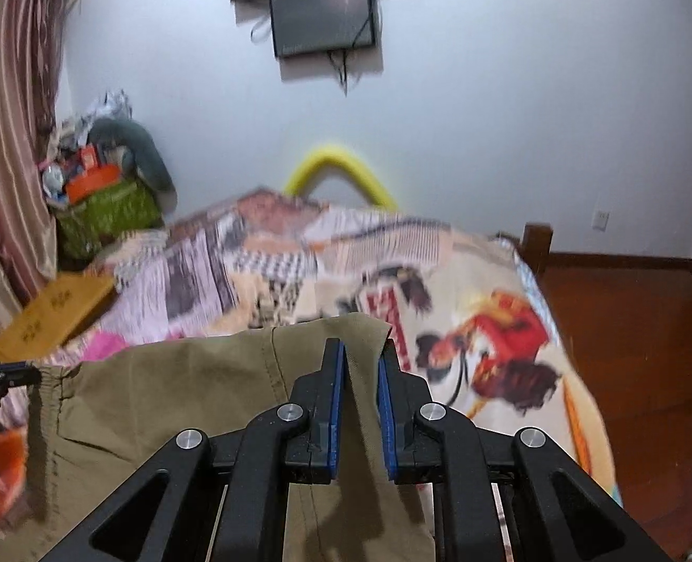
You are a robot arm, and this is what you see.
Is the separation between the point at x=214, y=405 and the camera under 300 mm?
Yep.

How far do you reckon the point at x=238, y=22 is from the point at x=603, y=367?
2008 mm.

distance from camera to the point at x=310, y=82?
1136 mm.

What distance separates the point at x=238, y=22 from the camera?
1007 mm.

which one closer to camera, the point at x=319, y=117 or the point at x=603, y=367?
The point at x=603, y=367.

